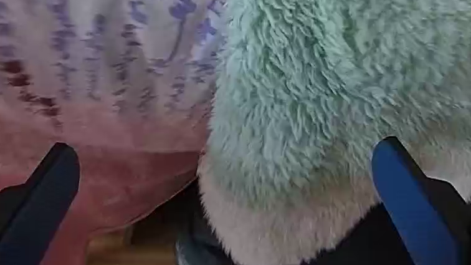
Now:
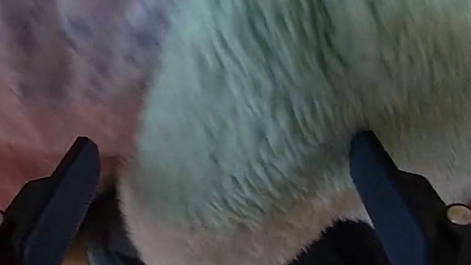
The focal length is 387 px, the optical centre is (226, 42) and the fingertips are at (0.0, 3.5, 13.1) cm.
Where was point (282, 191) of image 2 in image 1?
[315, 174]
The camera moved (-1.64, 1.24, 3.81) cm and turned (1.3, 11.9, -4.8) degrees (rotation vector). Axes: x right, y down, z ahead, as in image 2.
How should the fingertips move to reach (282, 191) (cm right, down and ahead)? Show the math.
Same point in image 1: (315, 174)
Lens distortion: significant, but it mostly cancels in the depth
Corrected for the turn = (315, 174) rotated by (-1.3, -11.9, 4.8) degrees = (222, 184)
Shift in x = 222 - 282 = -60 px
Pixels from centre = 222 - 226 = -4 px
Depth = (focal length × move right - pixels from centre × move ahead) / shift = (387 × (-1.64) - (-4) × 3.81) / (-60) = (-634.68 - (-15.24)) / (-60) = -619.44 / (-60) = 10.3 cm
Right of the camera ≈ 1.6 cm
Down from the camera ≈ 4.2 cm
Offset = (right, down, depth) - fingertips = (1.6, 4.2, 10.3) - (0.0, 3.5, 13.1) = (1.6, 0.7, -2.8) cm
Between the fingers? maybe
